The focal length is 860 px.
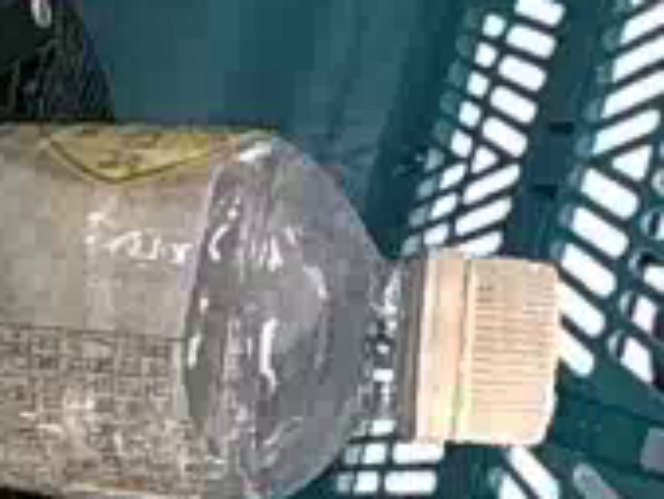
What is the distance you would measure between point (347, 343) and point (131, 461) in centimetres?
3.9

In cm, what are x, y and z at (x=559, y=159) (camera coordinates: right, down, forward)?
(8.3, -3.3, 30.4)

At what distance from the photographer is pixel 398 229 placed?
0.391m

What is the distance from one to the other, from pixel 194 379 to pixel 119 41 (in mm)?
248

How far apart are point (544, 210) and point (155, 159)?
197mm

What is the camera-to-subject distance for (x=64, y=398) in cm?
13.2

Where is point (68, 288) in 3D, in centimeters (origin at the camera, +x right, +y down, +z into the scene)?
(-3.9, 0.6, 13.2)

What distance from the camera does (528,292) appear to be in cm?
13.6

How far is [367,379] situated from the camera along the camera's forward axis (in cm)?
15.0

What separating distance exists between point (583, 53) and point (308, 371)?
0.705ft

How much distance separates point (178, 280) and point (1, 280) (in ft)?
0.094

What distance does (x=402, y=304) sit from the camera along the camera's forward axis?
0.465 feet

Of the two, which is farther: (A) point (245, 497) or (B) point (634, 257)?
(B) point (634, 257)

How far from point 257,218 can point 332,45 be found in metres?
0.263

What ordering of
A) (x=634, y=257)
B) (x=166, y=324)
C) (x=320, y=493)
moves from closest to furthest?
(x=166, y=324), (x=634, y=257), (x=320, y=493)

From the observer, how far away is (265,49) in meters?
0.371

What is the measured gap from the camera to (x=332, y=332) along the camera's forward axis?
142mm

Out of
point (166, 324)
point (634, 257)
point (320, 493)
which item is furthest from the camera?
point (320, 493)

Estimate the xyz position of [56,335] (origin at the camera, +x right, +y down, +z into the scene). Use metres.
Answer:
(-0.040, 0.013, 0.131)

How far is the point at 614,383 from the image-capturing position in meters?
0.257

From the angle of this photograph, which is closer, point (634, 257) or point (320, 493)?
point (634, 257)

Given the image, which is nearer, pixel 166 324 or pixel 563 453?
pixel 166 324

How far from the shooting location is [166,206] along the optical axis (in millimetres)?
132
